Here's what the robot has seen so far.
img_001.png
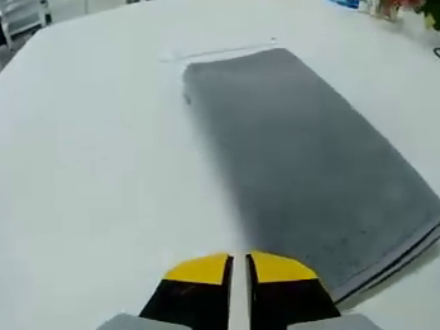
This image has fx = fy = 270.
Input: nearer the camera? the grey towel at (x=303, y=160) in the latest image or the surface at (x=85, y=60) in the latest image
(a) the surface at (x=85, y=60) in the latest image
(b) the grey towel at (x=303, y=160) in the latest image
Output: b
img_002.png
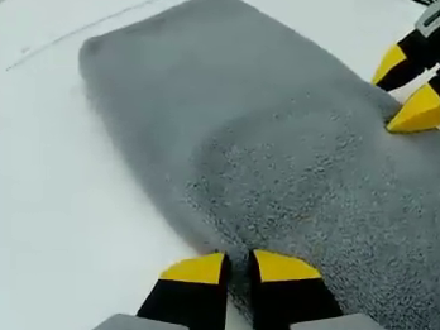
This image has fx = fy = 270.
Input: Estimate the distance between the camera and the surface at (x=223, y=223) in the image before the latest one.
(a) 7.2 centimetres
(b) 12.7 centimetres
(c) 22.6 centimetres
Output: c
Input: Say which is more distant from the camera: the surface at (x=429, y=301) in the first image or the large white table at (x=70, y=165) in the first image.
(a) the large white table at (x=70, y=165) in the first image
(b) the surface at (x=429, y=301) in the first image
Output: a
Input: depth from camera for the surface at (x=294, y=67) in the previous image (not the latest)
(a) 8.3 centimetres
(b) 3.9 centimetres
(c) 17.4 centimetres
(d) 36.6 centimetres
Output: d
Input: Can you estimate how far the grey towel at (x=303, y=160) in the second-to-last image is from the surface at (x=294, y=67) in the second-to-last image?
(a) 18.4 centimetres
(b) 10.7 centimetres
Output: a
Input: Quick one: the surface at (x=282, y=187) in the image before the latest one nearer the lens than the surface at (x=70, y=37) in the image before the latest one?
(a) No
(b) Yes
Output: b
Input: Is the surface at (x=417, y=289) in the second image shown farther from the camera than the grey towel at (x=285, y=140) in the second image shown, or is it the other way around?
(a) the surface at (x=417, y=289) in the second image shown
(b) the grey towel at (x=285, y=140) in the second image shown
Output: b
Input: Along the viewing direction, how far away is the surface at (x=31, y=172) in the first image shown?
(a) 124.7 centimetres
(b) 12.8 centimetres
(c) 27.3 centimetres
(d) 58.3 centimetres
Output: c
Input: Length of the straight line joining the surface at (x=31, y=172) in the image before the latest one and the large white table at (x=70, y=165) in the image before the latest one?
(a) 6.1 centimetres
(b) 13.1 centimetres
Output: a
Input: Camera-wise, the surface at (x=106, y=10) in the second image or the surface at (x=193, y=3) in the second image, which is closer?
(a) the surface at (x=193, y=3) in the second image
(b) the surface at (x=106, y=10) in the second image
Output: a
